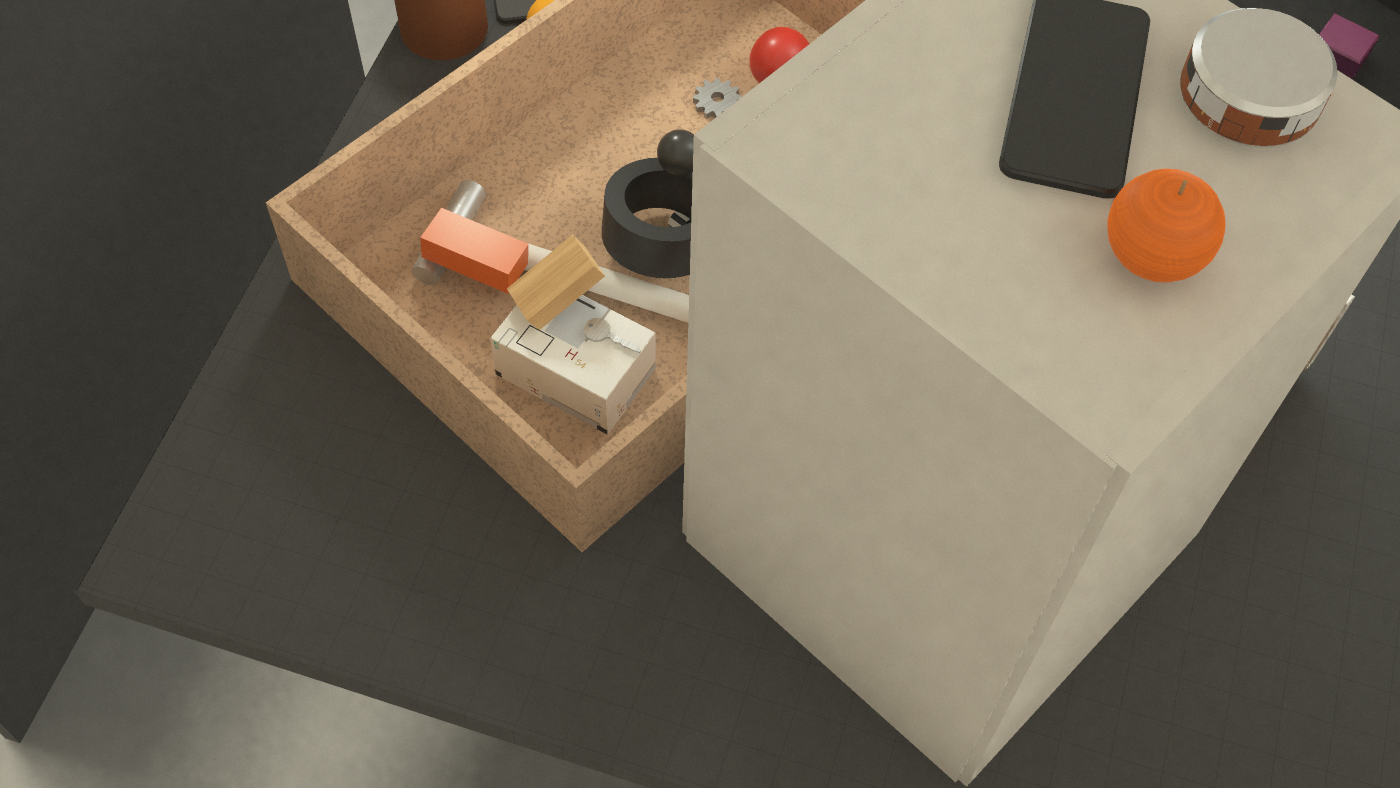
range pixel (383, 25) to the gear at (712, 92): 1.04 m
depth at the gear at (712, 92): 1.68 m
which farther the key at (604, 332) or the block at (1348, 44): the key
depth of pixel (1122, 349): 0.91 m
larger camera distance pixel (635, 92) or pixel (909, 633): pixel (635, 92)
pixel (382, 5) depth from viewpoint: 2.57 m
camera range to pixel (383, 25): 2.55 m
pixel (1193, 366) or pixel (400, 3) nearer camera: pixel (1193, 366)
